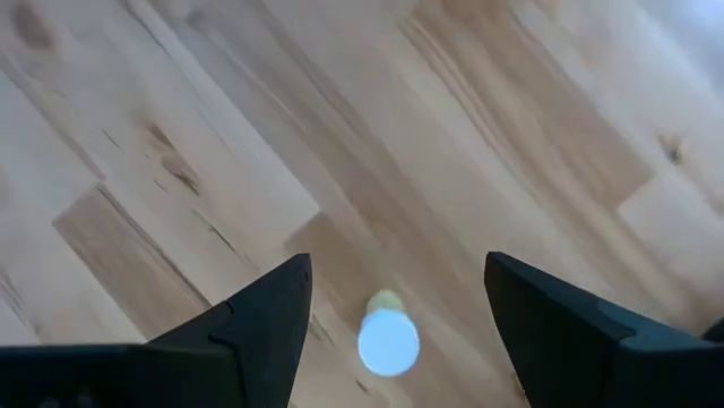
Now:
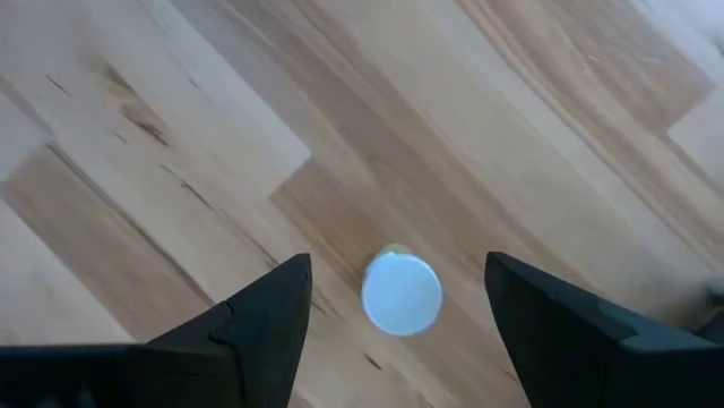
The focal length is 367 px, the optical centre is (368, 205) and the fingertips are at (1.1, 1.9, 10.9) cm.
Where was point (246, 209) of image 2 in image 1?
[263, 252]
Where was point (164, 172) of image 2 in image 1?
[195, 217]
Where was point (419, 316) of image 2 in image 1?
[401, 360]
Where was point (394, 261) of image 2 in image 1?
[383, 317]
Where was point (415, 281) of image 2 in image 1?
[399, 335]
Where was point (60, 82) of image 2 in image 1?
[112, 135]
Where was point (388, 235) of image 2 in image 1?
[380, 281]
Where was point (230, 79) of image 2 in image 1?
[254, 141]
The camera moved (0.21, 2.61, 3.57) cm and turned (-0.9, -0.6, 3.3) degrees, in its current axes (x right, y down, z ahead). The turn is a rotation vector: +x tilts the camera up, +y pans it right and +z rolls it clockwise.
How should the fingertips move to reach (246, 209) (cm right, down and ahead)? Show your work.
In image 1: (263, 252)
Lens distortion: small
Corrected for the turn = (263, 252) rotated by (0.9, 0.6, -3.3) degrees = (270, 252)
Parallax in y = 252 − 209 = 43 px
Pixels from centre = 252 − 205 = 47 px
Depth = (focal length × move down − pixels from centre × move ahead) ÷ parallax = (367 × 2.61 − 47 × 3.57) ÷ 43 = (957.87 − 167.79) ÷ 43 = 790.08 ÷ 43 = 18.4 cm
Right of the camera = (x − centre x) × depth ÷ focal length = (246 − 368) × 18.4 ÷ 367 = -6.1 cm
Down from the camera = (y − centre y) × depth ÷ focal length = (209 − 205) × 18.4 ÷ 367 = 0.2 cm
Offset = (right, down, depth) − fingertips = (-6.1, 0.2, 18.4) − (1.1, 1.9, 10.9) = (-7.2, -1.7, 7.5) cm
Would closing now pinch that exact spot? no
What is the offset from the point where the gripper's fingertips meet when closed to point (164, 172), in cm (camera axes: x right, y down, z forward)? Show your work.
In image 1: (195, 217)
Lens distortion: small
Corrected for the turn = (195, 217) rotated by (0.9, 0.6, -3.3) degrees = (201, 221)
Parallax in y = 221 − 172 = 49 px
Pixels from centre = 221 − 205 = 16 px
Depth = (focal length × move down − pixels from centre × move ahead) ÷ parallax = (367 × 2.61 − 16 × 3.57) ÷ 49 = (957.87 − 57.12) ÷ 49 = 900.75 ÷ 49 = 18.4 cm
Right of the camera = (x − centre x) × depth ÷ focal length = (164 − 368) × 18.4 ÷ 367 = -10.2 cm
Down from the camera = (y − centre y) × depth ÷ focal length = (172 − 205) × 18.4 ÷ 367 = -1.7 cm
Offset = (right, down, depth) − fingertips = (-10.2, -1.7, 18.4) − (1.1, 1.9, 10.9) = (-11.3, -3.6, 7.5) cm
Would closing now pinch that exact spot? no
